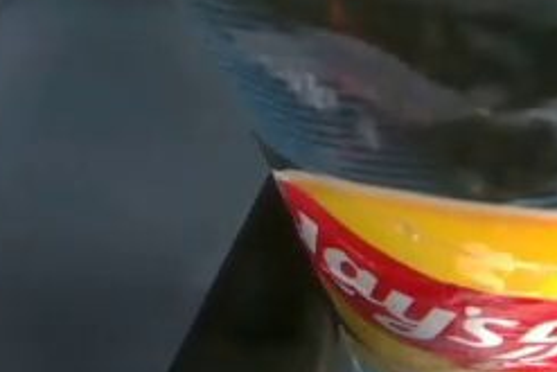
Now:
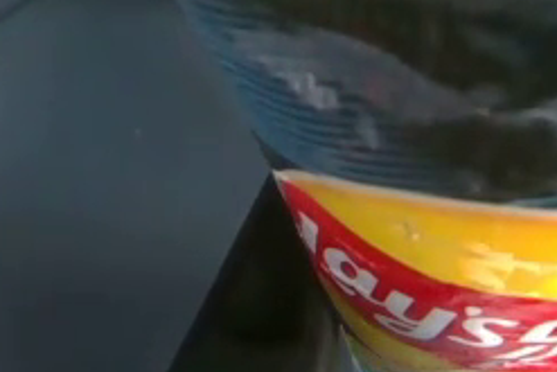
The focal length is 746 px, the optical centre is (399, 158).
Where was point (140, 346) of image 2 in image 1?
[125, 333]
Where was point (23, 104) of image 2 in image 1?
[9, 98]
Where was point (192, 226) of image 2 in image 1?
[177, 216]
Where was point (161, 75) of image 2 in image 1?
[146, 68]
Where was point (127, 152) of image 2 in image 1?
[112, 143]
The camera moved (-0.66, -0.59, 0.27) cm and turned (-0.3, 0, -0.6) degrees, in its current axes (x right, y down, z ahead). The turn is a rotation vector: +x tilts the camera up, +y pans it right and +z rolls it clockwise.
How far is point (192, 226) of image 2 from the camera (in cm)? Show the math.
In image 1: (177, 216)
Lens distortion: small
Corrected for the turn = (177, 216) rotated by (0.3, 0, 0.6) degrees = (177, 210)
Parallax in y = 210 - 226 = -16 px
Pixels from centre = 210 - 158 = 52 px
Depth = (focal length * move down - pixels from centre * move ahead) / parallax = (746 * (-0.59) - 52 * 0.27) / (-16) = (-440.14 - 14.04) / (-16) = -454.18 / (-16) = 28.4 cm
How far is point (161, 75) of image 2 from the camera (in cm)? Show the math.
In image 1: (146, 68)
Lens distortion: small
Corrected for the turn = (146, 68) rotated by (0.3, 0, 0.6) degrees = (147, 61)
Parallax in x = 147 - 161 = -14 px
Pixels from centre = 147 - 399 = -252 px
Depth = (focal length * move right - pixels from centre * move ahead) / parallax = (746 * (-0.66) - (-252) * 0.27) / (-14) = (-492.36 - (-68.04)) / (-14) = -424.32 / (-14) = 30.3 cm
